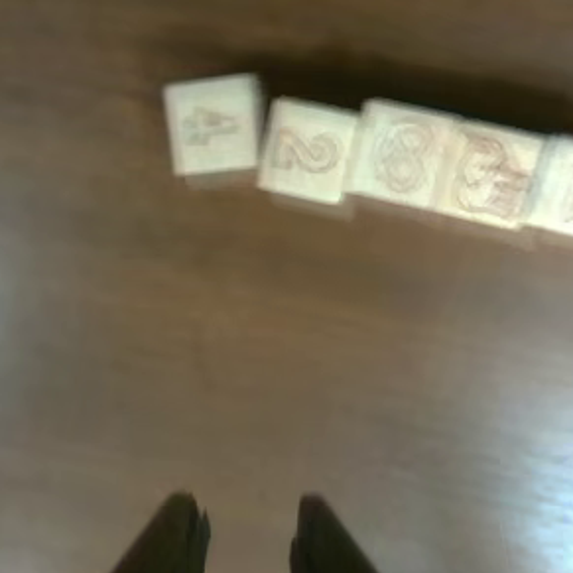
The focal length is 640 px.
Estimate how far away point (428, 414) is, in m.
0.26
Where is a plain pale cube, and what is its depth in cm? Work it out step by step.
Position in the image: (408, 132)
Edge pixels: (390, 204), (412, 106)
Apparent size = √((412 - 390)² + (204 - 106)²) = 100 px
Physical size ≈ 3.2 cm
Depth = focal length · physical size / apparent size = 640 · 3.2 / 100 = 20.5 cm
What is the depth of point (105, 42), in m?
0.25
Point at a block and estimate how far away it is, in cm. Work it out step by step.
Position in the image: (211, 105)
Edge pixels: (169, 135), (258, 127)
Apparent size = √((258 - 169)² + (135 - 127)²) = 89 px
Physical size ≈ 3.0 cm
Depth = focal length · physical size / apparent size = 640 · 3.0 / 89 = 21.6 cm
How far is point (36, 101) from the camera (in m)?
0.26
